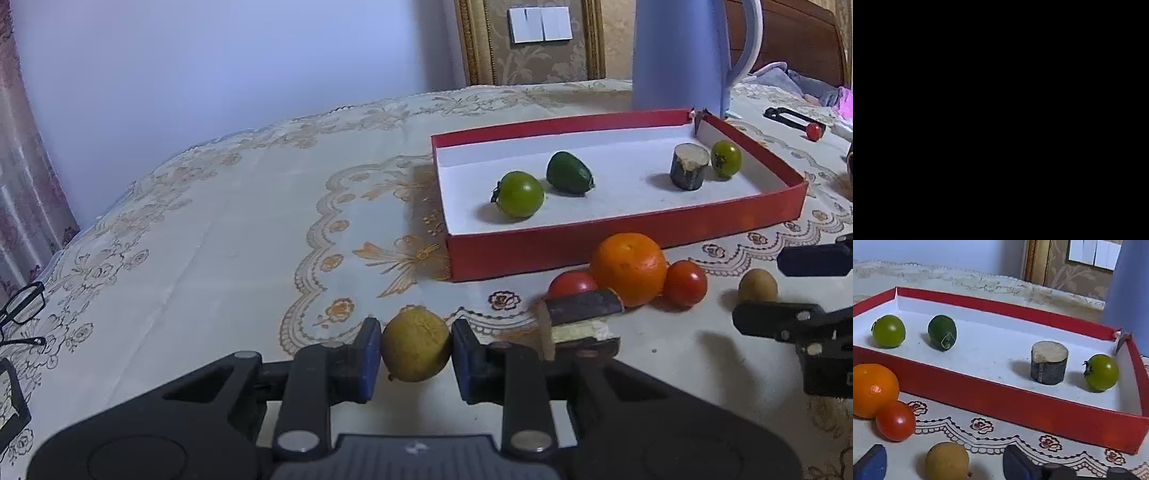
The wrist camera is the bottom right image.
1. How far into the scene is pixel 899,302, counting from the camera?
Approximately 0.405 meters.
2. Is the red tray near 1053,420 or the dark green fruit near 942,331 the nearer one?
The red tray.
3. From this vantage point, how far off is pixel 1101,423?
Approximately 0.205 meters.
